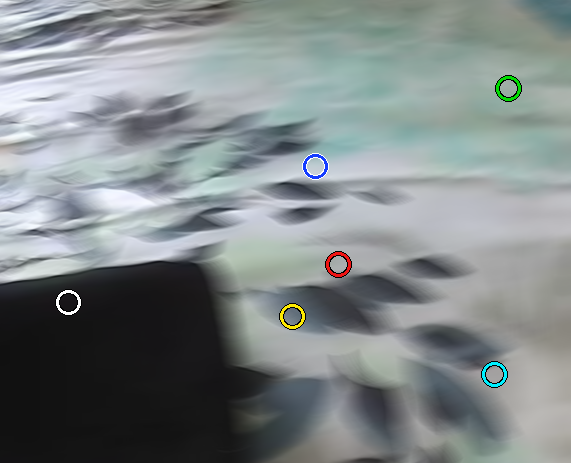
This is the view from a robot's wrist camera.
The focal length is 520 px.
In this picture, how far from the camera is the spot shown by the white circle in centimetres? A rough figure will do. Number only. 18
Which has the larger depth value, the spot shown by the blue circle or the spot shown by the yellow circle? spot shown by the blue circle
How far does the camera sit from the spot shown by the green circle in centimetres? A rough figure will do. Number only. 43
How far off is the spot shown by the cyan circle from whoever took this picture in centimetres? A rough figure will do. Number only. 21
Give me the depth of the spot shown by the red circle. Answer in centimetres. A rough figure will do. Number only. 25
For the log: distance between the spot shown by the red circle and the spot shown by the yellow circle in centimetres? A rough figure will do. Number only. 4
